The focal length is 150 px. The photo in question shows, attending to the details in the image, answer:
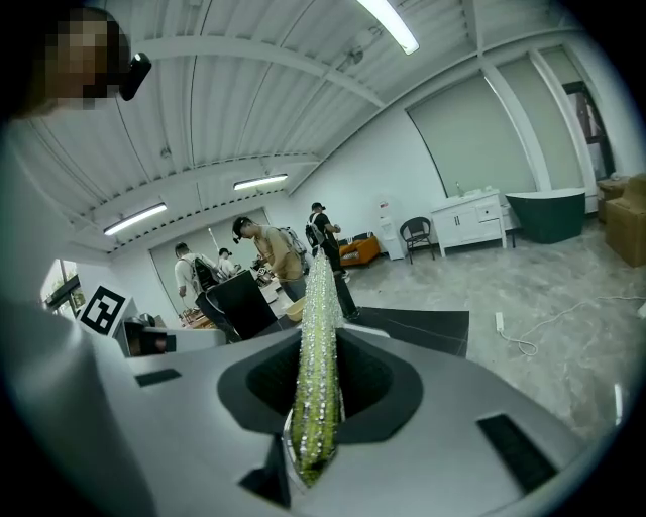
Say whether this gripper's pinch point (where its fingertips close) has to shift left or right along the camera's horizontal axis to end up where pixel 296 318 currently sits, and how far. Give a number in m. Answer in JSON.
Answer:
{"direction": "left", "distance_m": 0.123}

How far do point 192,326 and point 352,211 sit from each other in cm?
470.5

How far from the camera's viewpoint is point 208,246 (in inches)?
144.23

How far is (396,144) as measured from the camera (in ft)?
7.67

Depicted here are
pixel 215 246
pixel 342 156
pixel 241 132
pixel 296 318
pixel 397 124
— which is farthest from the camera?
pixel 215 246

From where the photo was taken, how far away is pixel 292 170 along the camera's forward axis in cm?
383.6

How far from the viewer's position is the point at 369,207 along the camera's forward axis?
10.737ft

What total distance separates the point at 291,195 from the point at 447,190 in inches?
179.05

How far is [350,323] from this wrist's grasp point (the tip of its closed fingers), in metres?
0.48

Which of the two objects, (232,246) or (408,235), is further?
(232,246)

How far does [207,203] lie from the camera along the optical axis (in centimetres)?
328.1

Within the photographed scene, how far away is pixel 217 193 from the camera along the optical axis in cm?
311.6

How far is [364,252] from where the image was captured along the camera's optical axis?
10.514 feet

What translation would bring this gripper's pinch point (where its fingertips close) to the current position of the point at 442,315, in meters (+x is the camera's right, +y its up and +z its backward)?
(0.348, -0.122, -0.241)

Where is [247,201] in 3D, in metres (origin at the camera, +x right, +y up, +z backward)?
(-2.345, 1.647, -4.298)

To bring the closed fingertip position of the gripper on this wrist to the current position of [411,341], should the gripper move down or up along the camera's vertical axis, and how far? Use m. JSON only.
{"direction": "down", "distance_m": 0.176}

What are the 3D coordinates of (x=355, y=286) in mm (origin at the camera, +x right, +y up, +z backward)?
(594, -581, -2660)

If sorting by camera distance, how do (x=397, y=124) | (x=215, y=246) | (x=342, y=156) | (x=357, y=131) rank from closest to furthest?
(x=397, y=124)
(x=357, y=131)
(x=342, y=156)
(x=215, y=246)

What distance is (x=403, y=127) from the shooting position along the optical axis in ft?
6.88

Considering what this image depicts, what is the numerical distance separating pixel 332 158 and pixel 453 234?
10.327 ft

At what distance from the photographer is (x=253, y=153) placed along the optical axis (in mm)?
2415

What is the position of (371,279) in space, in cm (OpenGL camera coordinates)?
(88.8, -45.4, -264.1)

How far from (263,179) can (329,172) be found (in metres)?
1.69

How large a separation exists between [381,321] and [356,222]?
343.2 cm

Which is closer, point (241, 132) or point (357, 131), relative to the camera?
point (241, 132)

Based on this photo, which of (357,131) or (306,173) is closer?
(357,131)

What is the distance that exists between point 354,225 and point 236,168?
2.92m
